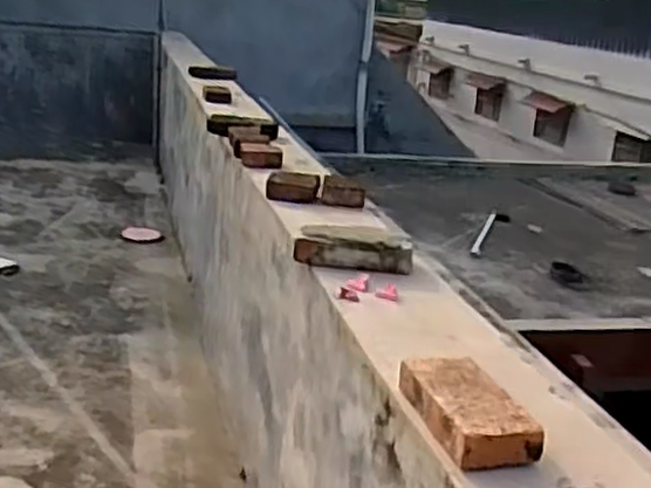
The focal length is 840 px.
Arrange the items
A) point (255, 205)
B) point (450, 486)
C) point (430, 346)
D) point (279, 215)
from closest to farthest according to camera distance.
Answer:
point (450, 486) → point (430, 346) → point (279, 215) → point (255, 205)

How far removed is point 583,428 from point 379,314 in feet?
1.54

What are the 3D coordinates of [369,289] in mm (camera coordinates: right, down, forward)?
(83, 86, 1573)

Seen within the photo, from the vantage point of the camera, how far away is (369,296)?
155.8cm

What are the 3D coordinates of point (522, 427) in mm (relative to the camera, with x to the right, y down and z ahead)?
(244, 227, 1025)

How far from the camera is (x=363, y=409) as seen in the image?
1.36m

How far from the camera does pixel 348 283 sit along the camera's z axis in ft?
5.24

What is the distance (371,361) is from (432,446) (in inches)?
10.62

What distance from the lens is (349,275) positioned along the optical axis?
1639 mm

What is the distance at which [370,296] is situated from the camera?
1.56 meters

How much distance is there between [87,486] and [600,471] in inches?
75.19

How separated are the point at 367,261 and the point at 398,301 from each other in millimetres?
163

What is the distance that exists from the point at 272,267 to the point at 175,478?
0.88 meters

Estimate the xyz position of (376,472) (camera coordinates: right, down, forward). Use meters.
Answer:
(0.079, 0.352, 1.286)

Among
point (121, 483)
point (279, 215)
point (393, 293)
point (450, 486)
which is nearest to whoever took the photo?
point (450, 486)

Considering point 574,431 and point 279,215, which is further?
point 279,215

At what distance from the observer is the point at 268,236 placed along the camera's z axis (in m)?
2.17

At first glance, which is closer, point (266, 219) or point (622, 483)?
point (622, 483)

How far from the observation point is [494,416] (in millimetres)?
1051

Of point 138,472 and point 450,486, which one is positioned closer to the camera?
point 450,486

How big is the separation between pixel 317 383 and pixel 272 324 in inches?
18.61

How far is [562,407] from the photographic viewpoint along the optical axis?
1.15 m

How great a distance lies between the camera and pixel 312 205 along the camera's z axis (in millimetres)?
2186
